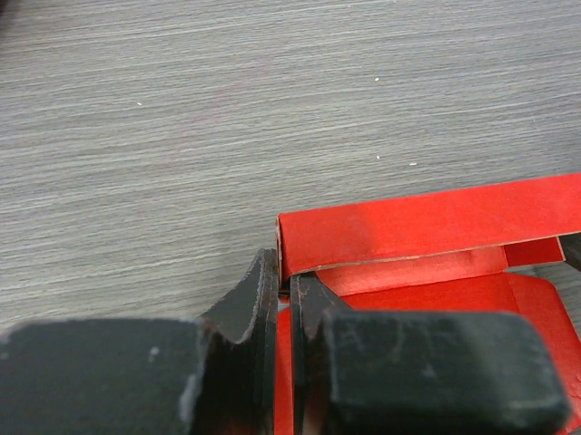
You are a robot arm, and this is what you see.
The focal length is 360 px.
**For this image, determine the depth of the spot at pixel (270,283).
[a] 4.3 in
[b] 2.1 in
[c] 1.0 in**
a

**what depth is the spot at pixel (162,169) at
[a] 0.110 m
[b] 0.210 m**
b

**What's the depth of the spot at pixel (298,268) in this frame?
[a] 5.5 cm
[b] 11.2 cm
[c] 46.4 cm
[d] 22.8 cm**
b

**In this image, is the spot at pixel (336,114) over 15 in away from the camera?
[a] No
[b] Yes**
a

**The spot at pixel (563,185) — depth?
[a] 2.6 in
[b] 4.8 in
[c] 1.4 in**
b

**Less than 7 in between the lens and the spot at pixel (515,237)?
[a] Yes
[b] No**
a

